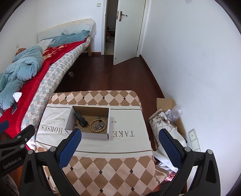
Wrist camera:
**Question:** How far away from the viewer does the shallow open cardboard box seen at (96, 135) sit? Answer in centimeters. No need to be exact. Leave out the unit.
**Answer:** 34

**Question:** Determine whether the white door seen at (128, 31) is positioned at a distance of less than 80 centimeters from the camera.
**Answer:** Nope

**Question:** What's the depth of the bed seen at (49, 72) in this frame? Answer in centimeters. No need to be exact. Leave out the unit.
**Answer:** 64

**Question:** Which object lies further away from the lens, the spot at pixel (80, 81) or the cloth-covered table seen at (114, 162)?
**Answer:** spot at pixel (80, 81)

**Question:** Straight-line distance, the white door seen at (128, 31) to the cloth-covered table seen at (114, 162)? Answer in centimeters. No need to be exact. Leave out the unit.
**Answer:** 189

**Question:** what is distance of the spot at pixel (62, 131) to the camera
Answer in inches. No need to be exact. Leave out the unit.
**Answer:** 15

